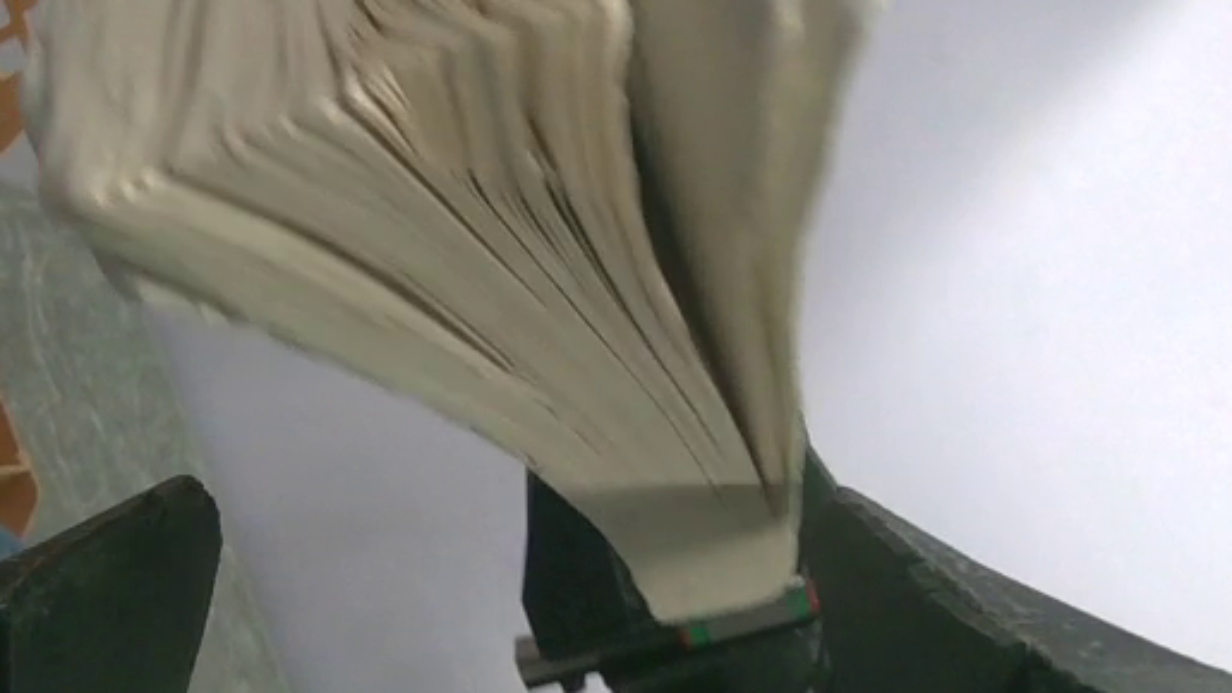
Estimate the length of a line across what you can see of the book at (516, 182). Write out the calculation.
Actual span ≈ 7.0 cm
Opposite edges: (27, 104), (803, 229)
Apparent span = √((803 - 27)² + (229 - 104)²) = 786 px
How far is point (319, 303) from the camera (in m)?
0.096
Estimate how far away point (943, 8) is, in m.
0.764
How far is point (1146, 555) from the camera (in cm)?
71.4
